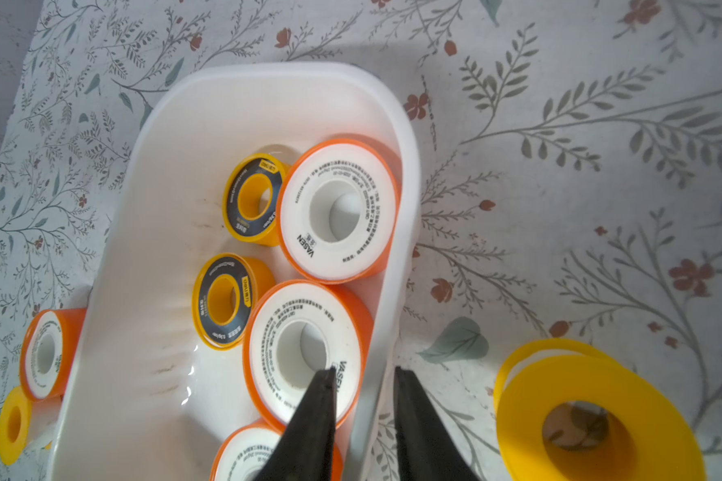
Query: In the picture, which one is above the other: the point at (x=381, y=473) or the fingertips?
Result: The fingertips
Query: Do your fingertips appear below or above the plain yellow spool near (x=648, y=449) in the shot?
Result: Above
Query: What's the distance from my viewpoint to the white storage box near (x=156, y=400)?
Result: 18.1 cm
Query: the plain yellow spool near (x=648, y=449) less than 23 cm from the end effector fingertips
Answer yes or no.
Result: Yes
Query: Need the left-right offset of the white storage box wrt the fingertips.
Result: Left: 13.8 cm
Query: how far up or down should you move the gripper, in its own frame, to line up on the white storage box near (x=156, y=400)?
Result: Down: 8.7 cm
